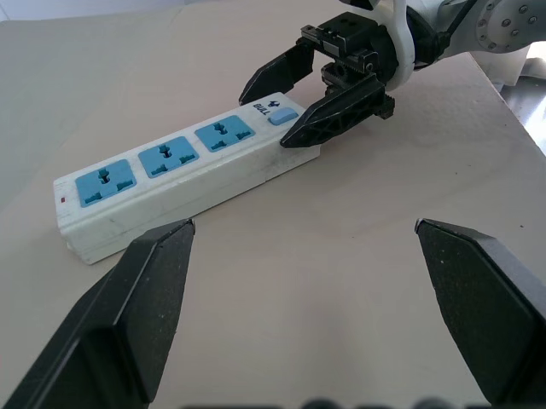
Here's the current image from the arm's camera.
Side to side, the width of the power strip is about 2.3 in.
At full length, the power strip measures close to 5.9 in.
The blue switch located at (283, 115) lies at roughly 9.3 in from the camera.
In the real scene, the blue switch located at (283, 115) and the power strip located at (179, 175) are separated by 3.3 in, point to point.
